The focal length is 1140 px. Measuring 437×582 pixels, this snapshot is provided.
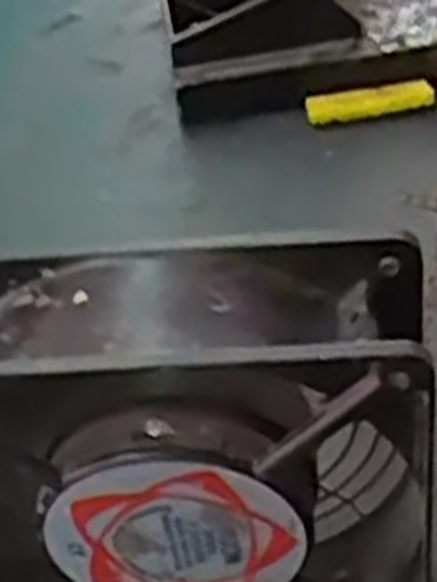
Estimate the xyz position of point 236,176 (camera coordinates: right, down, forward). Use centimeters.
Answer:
(0.8, -4.5, 46.7)

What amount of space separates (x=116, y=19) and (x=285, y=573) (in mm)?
356

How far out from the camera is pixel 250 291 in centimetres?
25.0

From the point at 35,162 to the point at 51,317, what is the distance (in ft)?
0.862

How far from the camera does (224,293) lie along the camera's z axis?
24.5cm

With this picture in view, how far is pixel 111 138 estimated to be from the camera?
0.497 metres

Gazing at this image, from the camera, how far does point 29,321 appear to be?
0.825ft

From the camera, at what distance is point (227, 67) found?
496 mm

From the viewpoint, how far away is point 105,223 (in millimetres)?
468

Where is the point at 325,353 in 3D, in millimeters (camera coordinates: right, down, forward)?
(21, 12, 222)

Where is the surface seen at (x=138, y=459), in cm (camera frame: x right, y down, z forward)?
(-1.7, 3.7, 24.7)

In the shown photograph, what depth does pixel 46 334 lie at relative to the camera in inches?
9.64

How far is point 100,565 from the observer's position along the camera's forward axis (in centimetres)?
27.3

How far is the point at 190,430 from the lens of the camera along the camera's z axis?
0.250m
